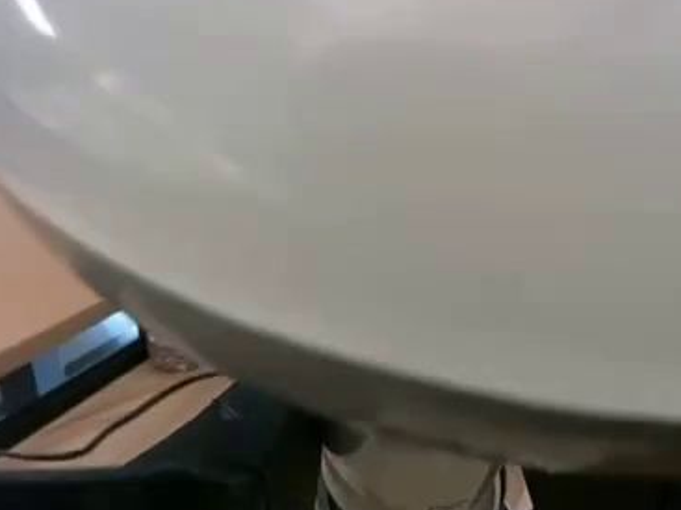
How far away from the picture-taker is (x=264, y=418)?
7.3 cm

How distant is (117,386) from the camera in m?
0.614

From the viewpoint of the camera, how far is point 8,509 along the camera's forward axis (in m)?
0.037

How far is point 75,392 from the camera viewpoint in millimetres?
605

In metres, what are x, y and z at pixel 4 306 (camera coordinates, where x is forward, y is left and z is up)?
(0.644, 0.358, -0.055)

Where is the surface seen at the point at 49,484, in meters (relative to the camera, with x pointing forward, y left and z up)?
(0.037, 0.018, -0.014)

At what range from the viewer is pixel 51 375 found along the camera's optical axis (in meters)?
0.612

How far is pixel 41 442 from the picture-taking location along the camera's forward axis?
1.785ft

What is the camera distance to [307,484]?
7.9 centimetres

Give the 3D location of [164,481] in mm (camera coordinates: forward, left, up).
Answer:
(41, 12, -15)

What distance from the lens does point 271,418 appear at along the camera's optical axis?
0.073 meters

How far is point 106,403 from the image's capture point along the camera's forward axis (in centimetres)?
58.9
